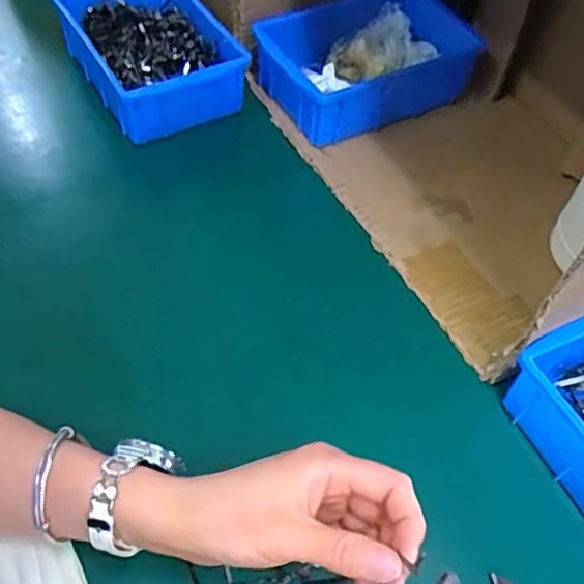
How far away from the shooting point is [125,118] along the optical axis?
1.984ft

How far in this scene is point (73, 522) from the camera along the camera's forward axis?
1.123 feet

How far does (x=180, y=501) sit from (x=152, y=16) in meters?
0.544

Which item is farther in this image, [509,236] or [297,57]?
[297,57]

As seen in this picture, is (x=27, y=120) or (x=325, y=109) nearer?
(x=325, y=109)

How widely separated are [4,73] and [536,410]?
2.042 feet

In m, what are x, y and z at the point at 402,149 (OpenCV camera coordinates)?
(0.108, -0.141, 0.647)

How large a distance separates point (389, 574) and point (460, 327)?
0.867ft

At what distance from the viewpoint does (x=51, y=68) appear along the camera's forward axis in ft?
2.345

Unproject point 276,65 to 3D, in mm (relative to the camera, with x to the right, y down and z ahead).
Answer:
(-17, -219, 630)

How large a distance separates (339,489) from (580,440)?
7.16 inches

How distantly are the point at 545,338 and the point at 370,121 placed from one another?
0.976 feet

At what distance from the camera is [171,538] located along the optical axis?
0.311 metres

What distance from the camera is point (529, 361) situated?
0.427 meters

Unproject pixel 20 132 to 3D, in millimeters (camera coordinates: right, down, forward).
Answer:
(-275, -160, 635)

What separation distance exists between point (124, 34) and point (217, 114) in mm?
125

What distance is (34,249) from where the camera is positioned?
0.554 m

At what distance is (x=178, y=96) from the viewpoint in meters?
0.600

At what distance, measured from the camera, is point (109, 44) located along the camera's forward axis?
2.170 ft

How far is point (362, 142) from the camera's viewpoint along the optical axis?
0.642 m
